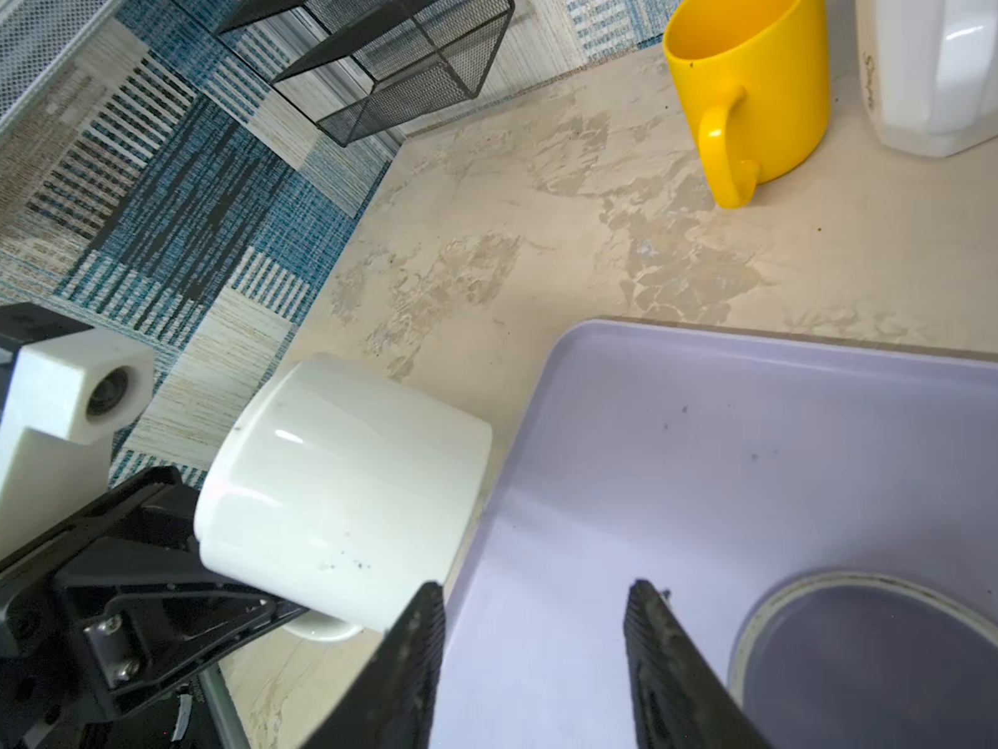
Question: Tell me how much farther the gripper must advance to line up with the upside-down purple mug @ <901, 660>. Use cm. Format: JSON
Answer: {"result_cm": 3.5}

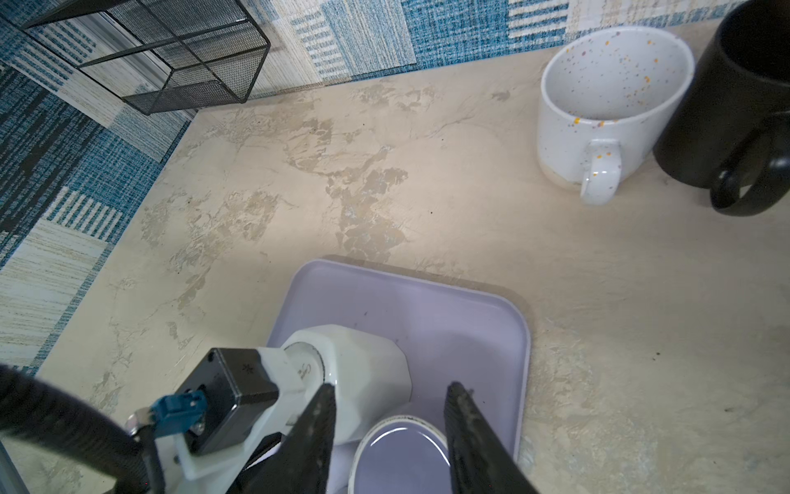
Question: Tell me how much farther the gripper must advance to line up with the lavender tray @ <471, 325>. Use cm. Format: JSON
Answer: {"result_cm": 13.5}

